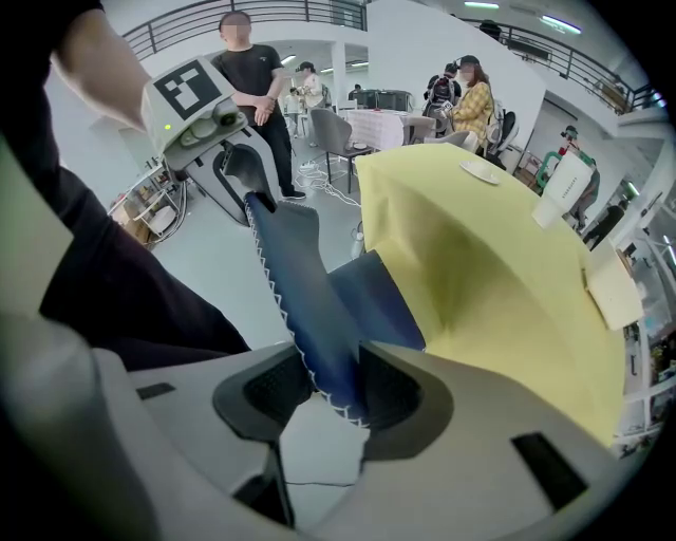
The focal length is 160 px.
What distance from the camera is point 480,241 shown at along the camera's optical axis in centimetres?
23.1

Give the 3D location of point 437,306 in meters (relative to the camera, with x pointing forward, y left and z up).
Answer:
(0.373, -0.271, -0.113)

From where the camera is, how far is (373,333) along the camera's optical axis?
44.4 centimetres

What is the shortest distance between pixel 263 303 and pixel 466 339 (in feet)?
3.634

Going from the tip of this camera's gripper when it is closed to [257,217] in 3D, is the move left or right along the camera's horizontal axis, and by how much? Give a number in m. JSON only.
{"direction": "left", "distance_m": 0.080}

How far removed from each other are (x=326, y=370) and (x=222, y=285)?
4.621 feet

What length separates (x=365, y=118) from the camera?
1.241 metres

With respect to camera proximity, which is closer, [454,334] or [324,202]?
[454,334]

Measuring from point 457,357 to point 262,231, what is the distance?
0.509 meters

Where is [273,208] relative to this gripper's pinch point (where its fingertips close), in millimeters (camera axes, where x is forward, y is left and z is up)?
(88, 75, 126)

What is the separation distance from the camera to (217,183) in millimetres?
139

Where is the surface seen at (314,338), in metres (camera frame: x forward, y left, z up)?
(0.096, 0.014, -0.047)

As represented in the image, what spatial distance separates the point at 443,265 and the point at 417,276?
3.76 inches

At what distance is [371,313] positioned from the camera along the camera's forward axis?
0.480 m

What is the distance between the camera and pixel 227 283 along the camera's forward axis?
1.147 meters

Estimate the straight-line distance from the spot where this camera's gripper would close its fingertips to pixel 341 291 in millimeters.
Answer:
426

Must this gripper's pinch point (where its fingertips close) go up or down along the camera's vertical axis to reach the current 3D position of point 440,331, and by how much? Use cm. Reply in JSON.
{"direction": "down", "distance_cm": 13.0}

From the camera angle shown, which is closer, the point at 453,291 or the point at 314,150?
the point at 453,291

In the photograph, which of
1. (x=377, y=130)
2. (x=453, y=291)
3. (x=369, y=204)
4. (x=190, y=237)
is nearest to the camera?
(x=453, y=291)

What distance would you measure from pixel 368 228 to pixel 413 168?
0.247 metres

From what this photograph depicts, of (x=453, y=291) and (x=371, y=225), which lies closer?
(x=453, y=291)

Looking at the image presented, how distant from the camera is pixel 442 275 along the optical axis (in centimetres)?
33.9

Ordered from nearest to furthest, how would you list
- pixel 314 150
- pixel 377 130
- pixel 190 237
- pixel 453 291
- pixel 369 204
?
pixel 453 291, pixel 369 204, pixel 377 130, pixel 190 237, pixel 314 150

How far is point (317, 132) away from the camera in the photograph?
3.989ft

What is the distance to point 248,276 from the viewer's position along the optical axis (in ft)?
3.854

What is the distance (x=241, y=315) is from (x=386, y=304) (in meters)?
0.998

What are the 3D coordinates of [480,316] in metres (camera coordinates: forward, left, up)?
(0.264, -0.311, -0.112)
